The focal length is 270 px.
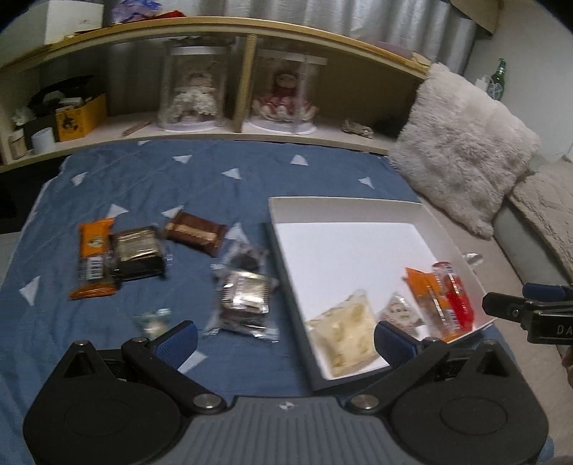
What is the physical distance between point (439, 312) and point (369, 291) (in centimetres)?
11.3

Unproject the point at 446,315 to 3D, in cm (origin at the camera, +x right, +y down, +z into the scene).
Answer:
(23.1, 7.9, 33.1)

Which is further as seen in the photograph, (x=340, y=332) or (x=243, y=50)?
(x=243, y=50)

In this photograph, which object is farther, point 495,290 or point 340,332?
point 495,290

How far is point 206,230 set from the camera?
0.363 m

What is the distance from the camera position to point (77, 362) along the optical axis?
0.226 feet

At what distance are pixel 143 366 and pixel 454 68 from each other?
1.347 metres

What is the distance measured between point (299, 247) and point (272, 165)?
8.73 inches

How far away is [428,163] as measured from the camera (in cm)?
56.0

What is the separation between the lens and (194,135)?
21.65 inches

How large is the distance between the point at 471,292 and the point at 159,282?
481mm

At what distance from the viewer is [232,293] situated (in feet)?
0.966

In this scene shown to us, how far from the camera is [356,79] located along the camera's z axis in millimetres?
742

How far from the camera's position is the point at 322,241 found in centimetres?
41.9

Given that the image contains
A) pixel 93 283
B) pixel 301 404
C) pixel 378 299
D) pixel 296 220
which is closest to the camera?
pixel 301 404

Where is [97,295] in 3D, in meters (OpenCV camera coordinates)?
(-0.230, 0.043, 0.266)

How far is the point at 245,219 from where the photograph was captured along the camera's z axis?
16.22 inches

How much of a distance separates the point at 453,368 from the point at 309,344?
0.613 ft

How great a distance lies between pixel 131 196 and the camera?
381 mm

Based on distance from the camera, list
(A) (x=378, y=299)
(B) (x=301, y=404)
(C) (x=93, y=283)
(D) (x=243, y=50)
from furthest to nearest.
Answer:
(D) (x=243, y=50) → (A) (x=378, y=299) → (C) (x=93, y=283) → (B) (x=301, y=404)

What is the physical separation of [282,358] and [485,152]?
0.635 m

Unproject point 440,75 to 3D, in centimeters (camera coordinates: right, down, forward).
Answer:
(40.3, -48.5, 48.4)

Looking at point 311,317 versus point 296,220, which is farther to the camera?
point 296,220
